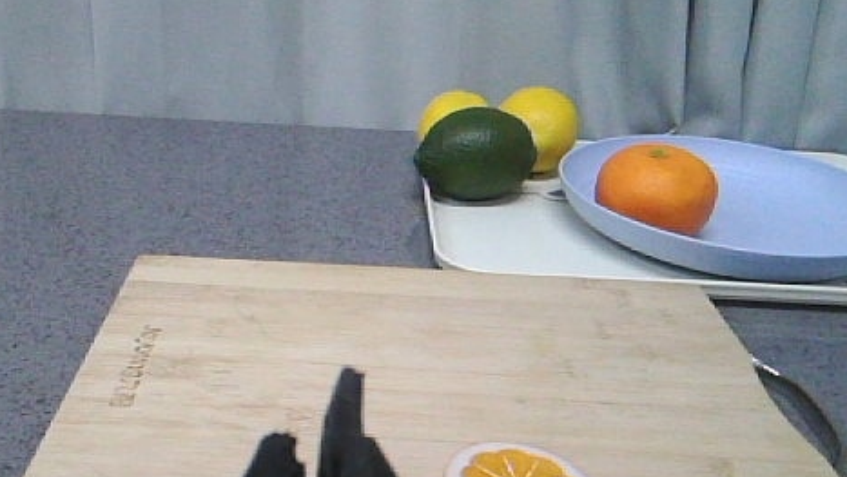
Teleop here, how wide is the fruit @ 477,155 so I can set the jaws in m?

0.085

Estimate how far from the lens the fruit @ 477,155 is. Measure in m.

0.625

